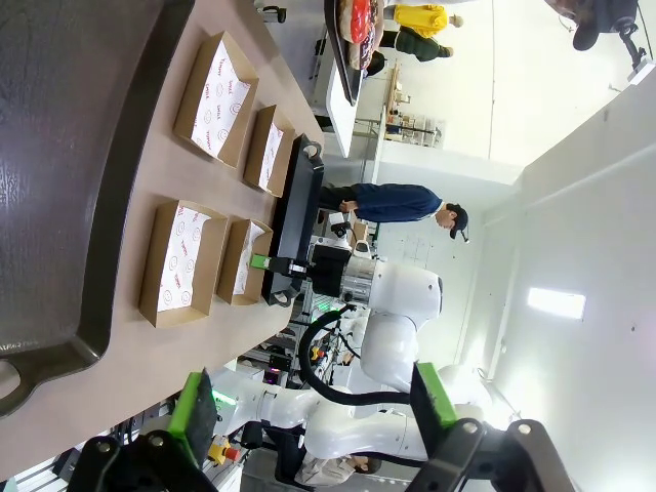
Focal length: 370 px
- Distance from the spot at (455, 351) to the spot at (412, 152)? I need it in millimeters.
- It comes to 2743 millimeters.
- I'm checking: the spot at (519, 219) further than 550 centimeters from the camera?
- No.
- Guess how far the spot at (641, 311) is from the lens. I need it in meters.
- Around 1.562 meters.
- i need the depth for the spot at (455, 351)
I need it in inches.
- 190.0 inches.
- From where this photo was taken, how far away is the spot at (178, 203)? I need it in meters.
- It's 0.377 meters away.
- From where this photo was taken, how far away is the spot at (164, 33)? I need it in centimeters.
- It's roughly 28.9 centimeters from the lens.
